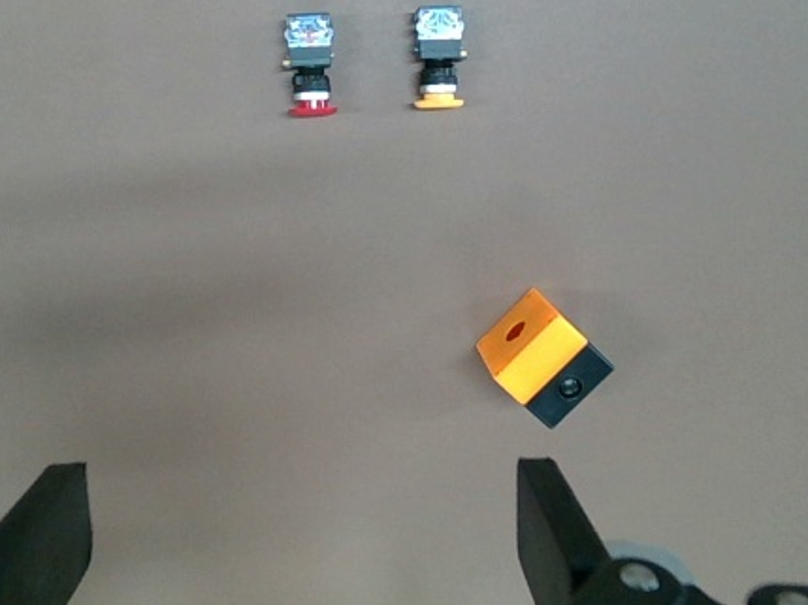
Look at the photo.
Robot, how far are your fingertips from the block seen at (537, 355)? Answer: roughly 0.426 m
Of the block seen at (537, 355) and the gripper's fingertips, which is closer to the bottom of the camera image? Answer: the gripper's fingertips
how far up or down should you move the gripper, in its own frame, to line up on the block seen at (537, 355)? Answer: down 0.098 m
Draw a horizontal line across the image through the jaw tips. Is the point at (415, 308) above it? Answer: yes
